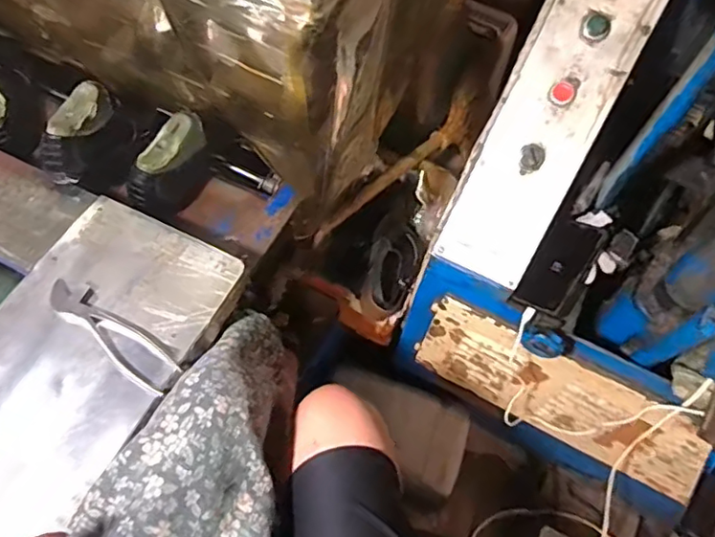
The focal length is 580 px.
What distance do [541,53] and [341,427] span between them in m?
0.554

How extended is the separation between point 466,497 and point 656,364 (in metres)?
0.639

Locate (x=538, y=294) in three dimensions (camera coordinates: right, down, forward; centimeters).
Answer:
(25.9, 3.7, 86.4)

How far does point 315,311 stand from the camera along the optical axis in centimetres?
117.5

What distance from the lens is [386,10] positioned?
0.668 metres

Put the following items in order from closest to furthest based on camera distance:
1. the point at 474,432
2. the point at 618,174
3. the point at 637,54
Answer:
the point at 637,54
the point at 618,174
the point at 474,432

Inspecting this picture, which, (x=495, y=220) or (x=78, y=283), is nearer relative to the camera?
(x=78, y=283)

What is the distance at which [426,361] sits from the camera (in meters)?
1.149

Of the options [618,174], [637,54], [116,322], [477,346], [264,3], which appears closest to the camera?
[264,3]

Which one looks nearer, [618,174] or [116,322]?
[116,322]

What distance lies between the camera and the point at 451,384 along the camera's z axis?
1204mm

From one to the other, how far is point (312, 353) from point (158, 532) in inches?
27.62

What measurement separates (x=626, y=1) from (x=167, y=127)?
611mm

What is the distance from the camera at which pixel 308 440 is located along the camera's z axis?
24.44 inches

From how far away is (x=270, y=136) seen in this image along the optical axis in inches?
32.94

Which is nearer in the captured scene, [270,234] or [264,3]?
[264,3]

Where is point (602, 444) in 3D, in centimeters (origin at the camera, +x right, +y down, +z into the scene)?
(42.8, 31.0, 106.8)

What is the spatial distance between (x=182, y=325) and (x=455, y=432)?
774mm

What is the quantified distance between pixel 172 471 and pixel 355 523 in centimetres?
19.7

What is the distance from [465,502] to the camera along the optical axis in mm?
1333

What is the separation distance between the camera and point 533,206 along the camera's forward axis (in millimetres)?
825

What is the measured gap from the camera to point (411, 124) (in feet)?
4.469

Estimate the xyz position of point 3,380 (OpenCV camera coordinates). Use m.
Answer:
(-0.369, 0.117, 0.586)
